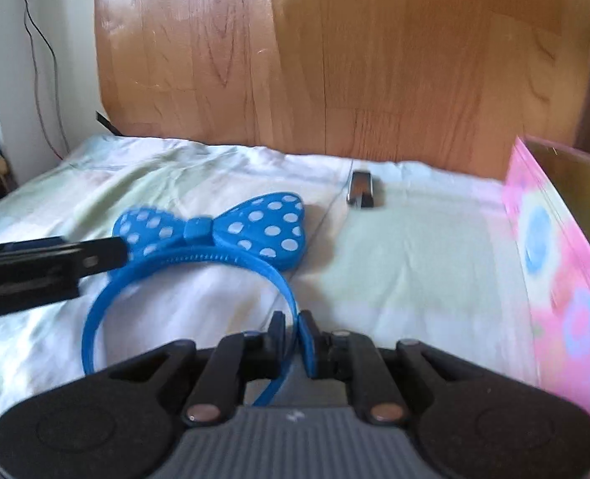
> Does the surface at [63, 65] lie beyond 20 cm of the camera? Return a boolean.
True
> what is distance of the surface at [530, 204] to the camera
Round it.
It's roughly 19 cm from the lens.
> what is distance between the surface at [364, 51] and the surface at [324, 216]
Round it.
It's about 19 cm.
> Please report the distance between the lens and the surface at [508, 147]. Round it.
28 cm.
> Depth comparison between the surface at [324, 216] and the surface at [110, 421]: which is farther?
It would be the surface at [324, 216].
